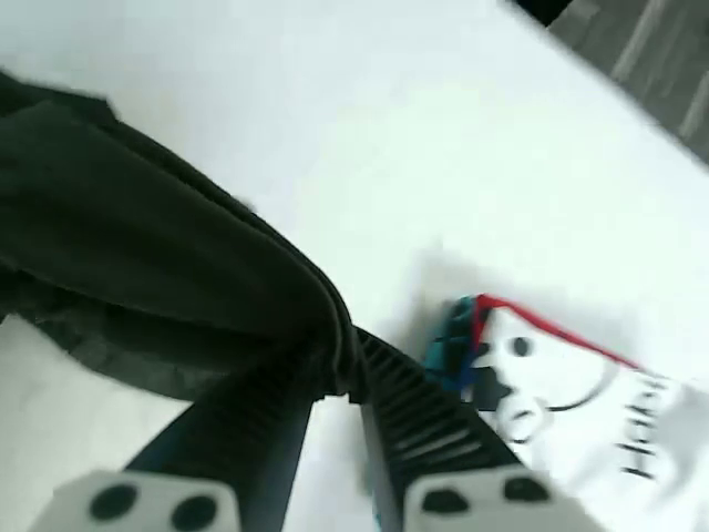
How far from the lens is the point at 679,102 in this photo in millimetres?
1282

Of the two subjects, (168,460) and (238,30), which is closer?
(168,460)

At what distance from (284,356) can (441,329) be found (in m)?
0.199

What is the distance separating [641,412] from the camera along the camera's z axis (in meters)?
0.256

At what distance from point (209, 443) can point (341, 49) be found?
0.281m

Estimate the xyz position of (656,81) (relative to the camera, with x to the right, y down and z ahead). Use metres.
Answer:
(0.740, -0.470, 1.272)

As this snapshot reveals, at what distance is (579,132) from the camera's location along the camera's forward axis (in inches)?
13.60

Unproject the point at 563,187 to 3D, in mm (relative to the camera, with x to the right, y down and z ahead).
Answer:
(134, -53, 339)

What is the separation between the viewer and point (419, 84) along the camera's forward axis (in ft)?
1.059

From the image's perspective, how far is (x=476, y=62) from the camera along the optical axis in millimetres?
333

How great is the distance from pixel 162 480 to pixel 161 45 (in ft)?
0.921

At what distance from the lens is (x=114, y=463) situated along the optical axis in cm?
26.0

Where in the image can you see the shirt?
(155,277)

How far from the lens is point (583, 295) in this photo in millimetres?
334

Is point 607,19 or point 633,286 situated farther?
point 607,19

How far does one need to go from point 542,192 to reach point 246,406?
285mm

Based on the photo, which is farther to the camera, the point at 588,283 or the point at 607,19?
the point at 607,19

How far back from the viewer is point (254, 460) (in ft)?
0.282
